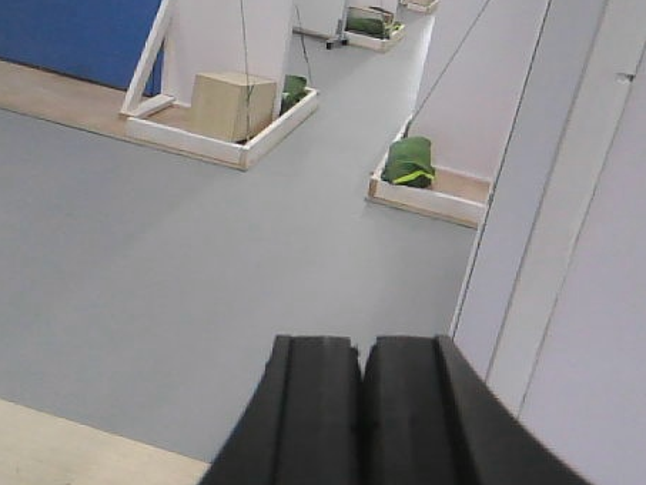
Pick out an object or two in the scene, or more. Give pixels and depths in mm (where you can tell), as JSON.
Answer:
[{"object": "green bag", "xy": [408, 163]}, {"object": "wooden box", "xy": [234, 104], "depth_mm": 2848}]

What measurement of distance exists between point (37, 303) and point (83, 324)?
0.506 ft

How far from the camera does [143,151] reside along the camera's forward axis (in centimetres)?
288.7

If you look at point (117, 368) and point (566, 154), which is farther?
point (117, 368)

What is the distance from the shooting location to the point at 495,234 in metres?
0.477

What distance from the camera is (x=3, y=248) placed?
6.835 ft

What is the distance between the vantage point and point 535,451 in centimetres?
8.2

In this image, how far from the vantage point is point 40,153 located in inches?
106.98

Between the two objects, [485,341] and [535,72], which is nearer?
[535,72]

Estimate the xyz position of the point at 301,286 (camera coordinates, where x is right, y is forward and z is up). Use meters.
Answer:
(-0.068, 2.154, -0.131)

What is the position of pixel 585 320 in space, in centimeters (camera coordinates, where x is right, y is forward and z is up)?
(18.7, 50.0, -5.6)

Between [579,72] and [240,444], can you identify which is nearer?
[240,444]

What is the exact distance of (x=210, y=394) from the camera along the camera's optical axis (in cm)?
166.0

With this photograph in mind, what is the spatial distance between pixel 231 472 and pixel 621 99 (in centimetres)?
42.0

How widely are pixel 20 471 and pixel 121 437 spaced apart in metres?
0.195

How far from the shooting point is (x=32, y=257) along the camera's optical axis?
2.066 meters

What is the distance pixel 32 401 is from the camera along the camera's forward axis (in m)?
1.559

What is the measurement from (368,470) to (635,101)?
16.46 inches
